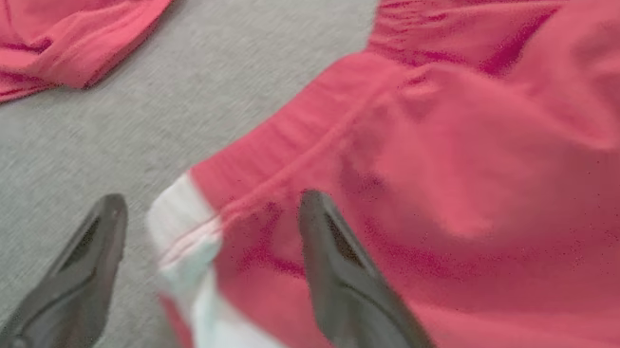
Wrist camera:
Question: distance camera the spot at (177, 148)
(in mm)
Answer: Roughly 178 millimeters from the viewpoint.

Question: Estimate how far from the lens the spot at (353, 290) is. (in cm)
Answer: It's about 8.6 centimeters away.

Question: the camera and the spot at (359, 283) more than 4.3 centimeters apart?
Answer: yes

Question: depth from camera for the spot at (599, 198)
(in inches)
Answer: 4.6 inches.

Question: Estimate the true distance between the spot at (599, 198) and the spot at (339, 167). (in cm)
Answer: It's about 5.6 centimeters.

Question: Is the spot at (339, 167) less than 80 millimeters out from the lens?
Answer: no

